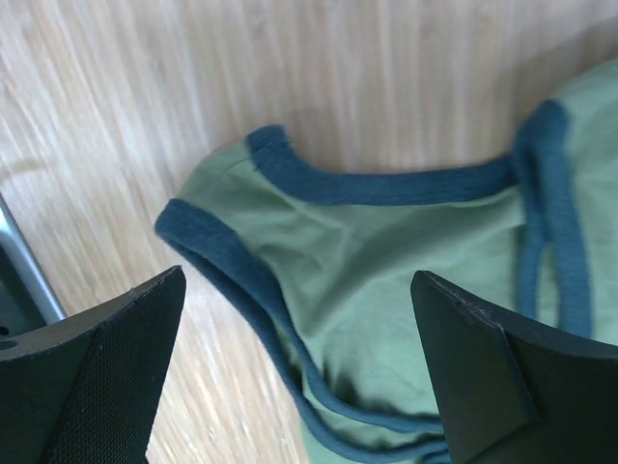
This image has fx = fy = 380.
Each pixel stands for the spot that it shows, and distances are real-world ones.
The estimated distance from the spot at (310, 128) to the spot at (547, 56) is 4.2 inches.
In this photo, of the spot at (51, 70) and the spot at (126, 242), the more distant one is the spot at (126, 242).
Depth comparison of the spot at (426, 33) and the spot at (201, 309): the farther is the spot at (201, 309).
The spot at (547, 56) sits 6.4 inches from the camera.
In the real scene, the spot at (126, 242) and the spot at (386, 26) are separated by 6.1 inches, point to point.
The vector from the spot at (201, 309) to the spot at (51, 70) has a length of 5.1 inches.
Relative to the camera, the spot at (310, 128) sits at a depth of 6.7 inches.
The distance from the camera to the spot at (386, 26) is 6.1 inches.
